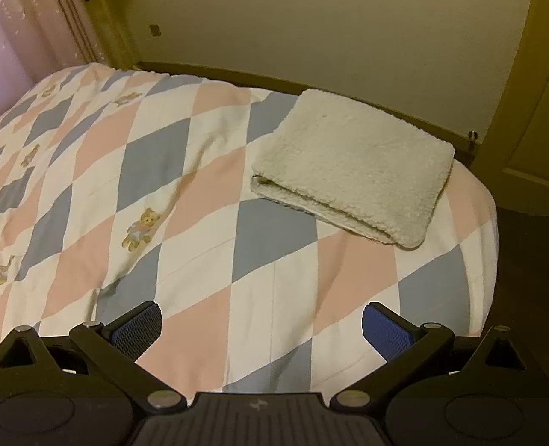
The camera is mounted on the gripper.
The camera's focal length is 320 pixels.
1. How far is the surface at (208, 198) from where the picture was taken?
533 millimeters
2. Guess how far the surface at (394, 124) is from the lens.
504 millimeters
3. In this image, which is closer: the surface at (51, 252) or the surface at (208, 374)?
the surface at (208, 374)
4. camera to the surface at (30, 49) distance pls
1181 millimeters
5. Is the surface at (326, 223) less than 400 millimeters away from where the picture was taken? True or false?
false
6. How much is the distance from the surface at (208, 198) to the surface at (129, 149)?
203 millimeters
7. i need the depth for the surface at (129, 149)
571 millimeters
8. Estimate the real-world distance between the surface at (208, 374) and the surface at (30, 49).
1869 millimeters
